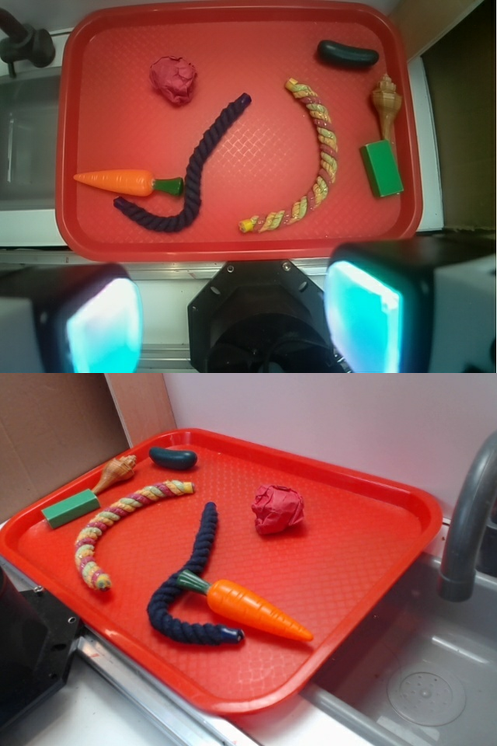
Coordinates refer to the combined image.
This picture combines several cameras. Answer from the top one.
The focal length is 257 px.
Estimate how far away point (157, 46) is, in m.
0.287
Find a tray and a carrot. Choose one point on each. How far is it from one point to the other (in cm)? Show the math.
Tray: pixel (70, 132), depth ≈ 27.0 cm
Carrot: pixel (127, 182), depth ≈ 26.3 cm
Offset across the image ≈ 8.8 cm
Depth offset = 27.0 - 26.3 = 0.7 cm
Straight-line distance = sqrt(offset across the image^2 + depth offset^2) = sqrt(8.8^2 + 0.7^2) = 8.8 cm
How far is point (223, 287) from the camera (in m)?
0.253
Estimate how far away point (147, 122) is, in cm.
27.9
